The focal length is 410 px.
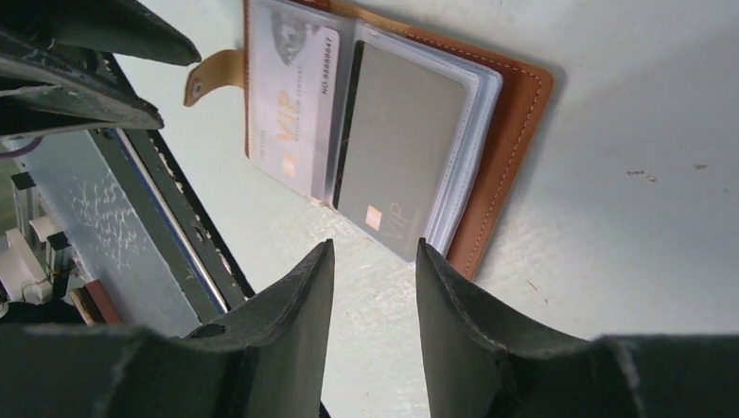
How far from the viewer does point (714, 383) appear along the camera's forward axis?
0.030 metres

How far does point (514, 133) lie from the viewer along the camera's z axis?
0.144 metres

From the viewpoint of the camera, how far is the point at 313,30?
0.177m

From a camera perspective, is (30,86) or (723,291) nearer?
(723,291)

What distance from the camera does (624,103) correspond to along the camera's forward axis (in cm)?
12.3

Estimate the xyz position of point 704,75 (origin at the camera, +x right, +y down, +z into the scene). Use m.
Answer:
(0.092, -0.037, 0.108)

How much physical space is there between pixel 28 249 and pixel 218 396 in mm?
1118

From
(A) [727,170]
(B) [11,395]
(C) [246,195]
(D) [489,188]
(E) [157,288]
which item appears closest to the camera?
(B) [11,395]

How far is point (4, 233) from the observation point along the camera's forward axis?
5.865 feet

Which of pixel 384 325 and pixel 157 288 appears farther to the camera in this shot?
pixel 157 288

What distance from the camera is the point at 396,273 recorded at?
0.716ft

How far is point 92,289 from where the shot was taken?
0.661 m

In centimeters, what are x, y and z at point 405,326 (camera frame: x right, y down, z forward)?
(2.0, 6.6, 23.0)

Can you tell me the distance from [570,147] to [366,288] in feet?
0.462

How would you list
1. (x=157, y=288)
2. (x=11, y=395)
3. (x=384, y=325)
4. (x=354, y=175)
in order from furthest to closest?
(x=157, y=288) → (x=384, y=325) → (x=354, y=175) → (x=11, y=395)

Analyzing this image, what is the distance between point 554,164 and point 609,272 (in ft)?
0.146

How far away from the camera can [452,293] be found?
94 mm

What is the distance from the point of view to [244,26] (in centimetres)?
21.6

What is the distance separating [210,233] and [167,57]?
0.629 feet

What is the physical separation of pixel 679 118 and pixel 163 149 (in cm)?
35.2

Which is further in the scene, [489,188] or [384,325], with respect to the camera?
[384,325]

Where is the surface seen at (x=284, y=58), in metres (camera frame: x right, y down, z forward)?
(-0.041, -0.072, 0.194)

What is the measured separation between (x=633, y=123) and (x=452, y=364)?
3.87 inches
